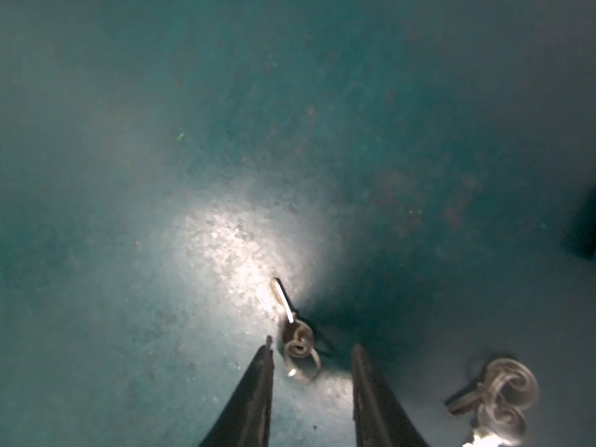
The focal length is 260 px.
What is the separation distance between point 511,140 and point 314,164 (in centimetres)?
6.6

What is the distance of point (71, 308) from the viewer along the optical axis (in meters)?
0.132

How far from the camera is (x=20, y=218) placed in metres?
0.133

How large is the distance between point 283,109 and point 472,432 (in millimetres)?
133

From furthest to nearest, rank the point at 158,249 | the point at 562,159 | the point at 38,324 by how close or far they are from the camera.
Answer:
1. the point at 38,324
2. the point at 158,249
3. the point at 562,159

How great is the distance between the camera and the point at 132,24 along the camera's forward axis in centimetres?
10.7

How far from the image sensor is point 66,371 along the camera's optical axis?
0.138 m

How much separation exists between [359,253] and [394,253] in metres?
0.013

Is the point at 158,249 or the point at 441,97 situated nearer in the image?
the point at 441,97

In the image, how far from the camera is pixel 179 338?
119mm

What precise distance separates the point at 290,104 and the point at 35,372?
17.9 cm

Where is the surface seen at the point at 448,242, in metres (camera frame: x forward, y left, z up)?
(0.088, -0.054, -0.006)

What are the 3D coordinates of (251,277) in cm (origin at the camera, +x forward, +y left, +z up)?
(10.7, 1.8, -2.0)

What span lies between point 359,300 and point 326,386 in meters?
0.037

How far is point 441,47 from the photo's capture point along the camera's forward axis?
3.20 inches

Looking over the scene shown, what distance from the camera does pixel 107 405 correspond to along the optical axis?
0.134m

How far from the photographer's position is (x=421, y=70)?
0.274 ft

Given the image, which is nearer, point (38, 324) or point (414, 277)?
point (414, 277)

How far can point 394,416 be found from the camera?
6.3cm

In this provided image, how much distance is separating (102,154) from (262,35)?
0.279 ft

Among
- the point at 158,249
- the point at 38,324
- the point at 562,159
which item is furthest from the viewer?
the point at 38,324

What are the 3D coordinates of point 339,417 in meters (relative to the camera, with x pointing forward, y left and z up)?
(0.106, -0.017, -0.073)

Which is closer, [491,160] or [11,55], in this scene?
[491,160]
